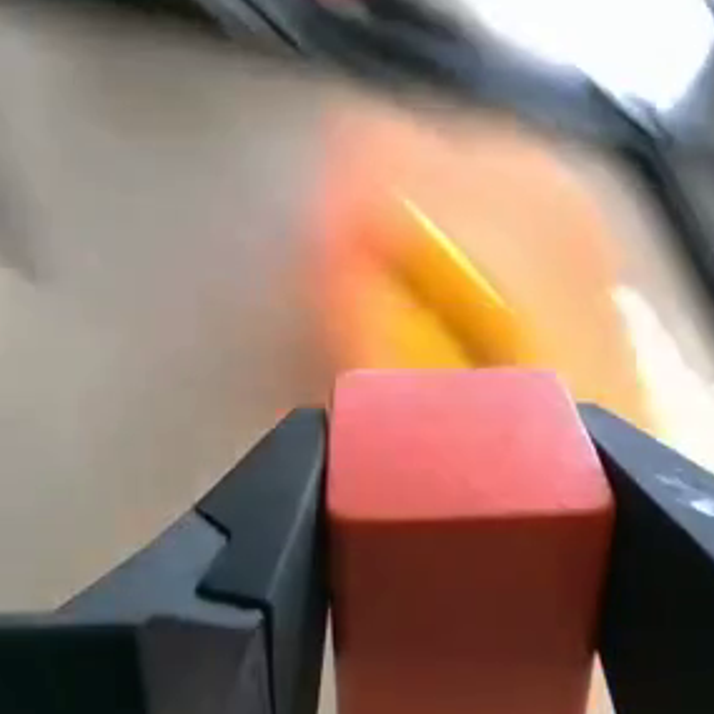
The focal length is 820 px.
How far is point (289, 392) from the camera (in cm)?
33.8
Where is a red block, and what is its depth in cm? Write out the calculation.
Pixel: (472, 497)
Edges: (331, 568), (605, 568)
Size in the image = 605 − 331 = 274 px
Actual size ≈ 2.9 cm
Distance from the camera = focal length × actual size ÷ size in the image = 820 × 2.9 ÷ 274 = 8.7 cm
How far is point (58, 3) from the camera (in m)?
0.442
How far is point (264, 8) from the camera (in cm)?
48.7
